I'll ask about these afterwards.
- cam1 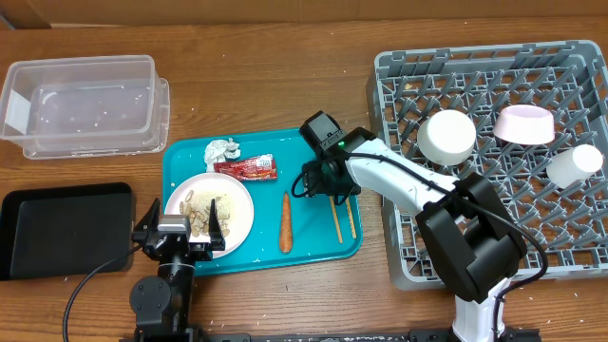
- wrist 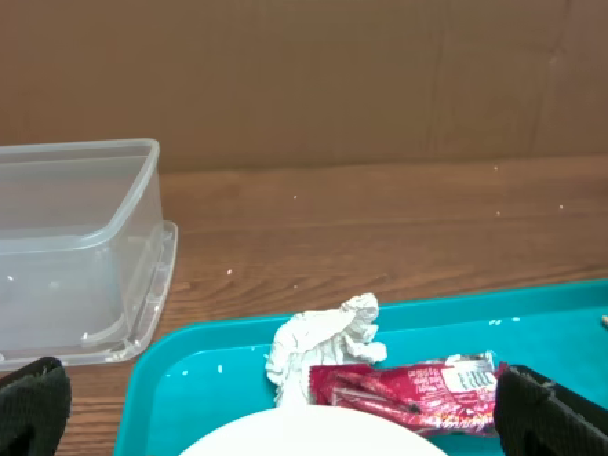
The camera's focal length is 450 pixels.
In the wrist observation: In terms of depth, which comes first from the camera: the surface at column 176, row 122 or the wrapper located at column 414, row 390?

wrapper located at column 414, row 390

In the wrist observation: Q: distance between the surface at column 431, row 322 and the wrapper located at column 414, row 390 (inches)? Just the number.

3.0

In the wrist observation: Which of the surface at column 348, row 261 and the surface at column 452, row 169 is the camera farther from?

surface at column 452, row 169

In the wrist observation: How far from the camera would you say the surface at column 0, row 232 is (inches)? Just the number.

17.7

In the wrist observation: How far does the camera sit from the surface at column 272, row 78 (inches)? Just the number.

22.0

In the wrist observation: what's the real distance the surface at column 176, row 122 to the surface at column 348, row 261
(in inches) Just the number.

12.2

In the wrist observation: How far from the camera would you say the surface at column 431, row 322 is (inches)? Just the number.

13.6

